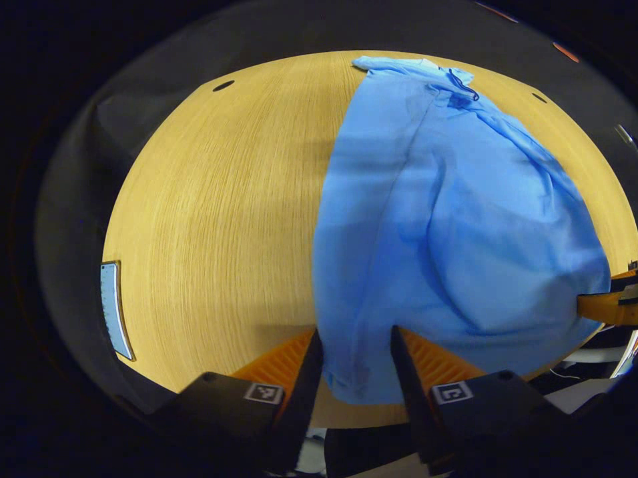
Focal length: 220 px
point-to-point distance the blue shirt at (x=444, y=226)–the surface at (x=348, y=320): 10.7 centimetres
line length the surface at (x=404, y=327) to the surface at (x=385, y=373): 4.3 centimetres
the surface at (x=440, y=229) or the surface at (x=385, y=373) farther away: the surface at (x=440, y=229)
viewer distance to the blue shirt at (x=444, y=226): 14.2 centimetres
